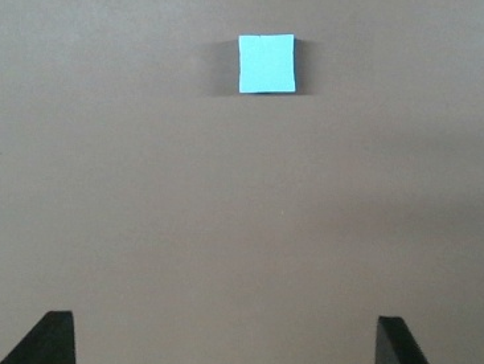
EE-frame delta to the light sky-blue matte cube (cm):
2.0 right, 12.9 up, 39.3 forward
